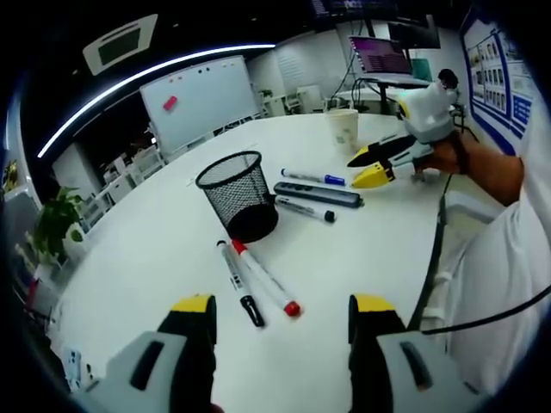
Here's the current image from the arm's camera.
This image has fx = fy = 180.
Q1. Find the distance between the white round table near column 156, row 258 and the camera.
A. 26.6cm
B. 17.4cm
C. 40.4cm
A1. A.

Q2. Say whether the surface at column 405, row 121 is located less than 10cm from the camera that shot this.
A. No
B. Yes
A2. A.

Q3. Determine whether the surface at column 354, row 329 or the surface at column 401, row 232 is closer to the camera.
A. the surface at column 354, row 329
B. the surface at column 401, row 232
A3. A.

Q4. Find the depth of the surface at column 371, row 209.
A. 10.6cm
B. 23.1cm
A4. B.

